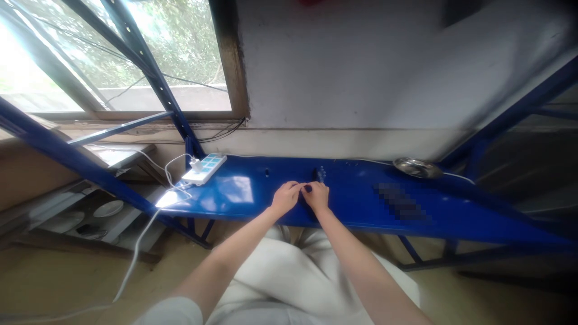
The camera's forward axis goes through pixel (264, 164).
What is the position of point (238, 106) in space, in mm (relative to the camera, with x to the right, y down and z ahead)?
(-106, -309, 568)

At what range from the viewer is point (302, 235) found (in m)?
0.53

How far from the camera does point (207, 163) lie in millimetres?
632

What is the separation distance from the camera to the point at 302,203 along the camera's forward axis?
43.5 centimetres

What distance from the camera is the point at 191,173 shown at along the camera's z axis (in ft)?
1.86

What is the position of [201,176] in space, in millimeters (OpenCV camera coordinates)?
(-250, 64, 554)

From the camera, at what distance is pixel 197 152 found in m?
0.74

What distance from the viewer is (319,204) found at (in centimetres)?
40.2

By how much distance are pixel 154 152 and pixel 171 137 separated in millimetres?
192

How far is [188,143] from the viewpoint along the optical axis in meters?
0.67

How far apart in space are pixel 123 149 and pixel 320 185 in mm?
930

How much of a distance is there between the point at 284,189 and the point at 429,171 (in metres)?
0.67

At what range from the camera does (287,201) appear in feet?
1.30

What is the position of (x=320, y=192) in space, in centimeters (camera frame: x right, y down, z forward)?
(16.3, 11.1, 41.6)

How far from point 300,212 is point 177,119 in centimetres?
67.6

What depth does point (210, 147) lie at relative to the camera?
0.74 meters
